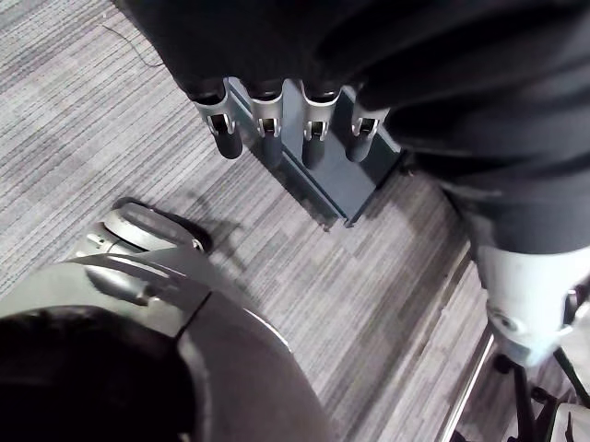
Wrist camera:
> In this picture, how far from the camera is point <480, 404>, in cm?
~94.3 cm
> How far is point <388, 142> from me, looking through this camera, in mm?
~611 mm
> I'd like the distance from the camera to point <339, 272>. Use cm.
~73.2 cm
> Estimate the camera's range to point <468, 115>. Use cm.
~6.1 cm
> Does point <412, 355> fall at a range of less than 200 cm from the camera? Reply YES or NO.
YES
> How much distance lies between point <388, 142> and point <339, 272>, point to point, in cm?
~33.8 cm
